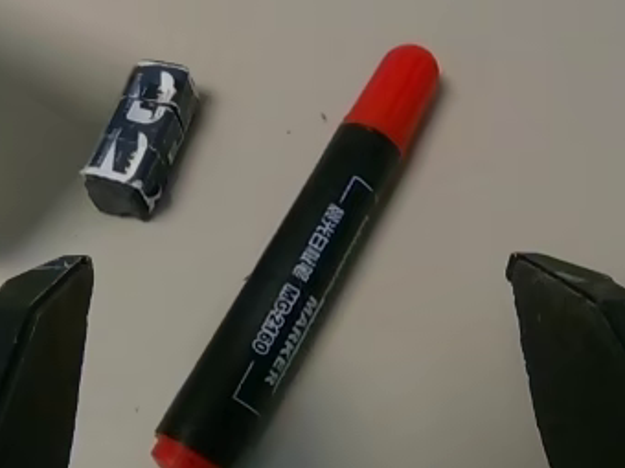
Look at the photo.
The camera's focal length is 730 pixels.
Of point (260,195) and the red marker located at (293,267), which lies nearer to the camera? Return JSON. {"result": "red marker located at (293,267)"}
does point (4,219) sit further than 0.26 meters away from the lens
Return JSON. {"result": false}
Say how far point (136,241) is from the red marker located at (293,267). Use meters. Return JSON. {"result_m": 0.049}
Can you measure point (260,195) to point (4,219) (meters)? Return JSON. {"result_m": 0.072}
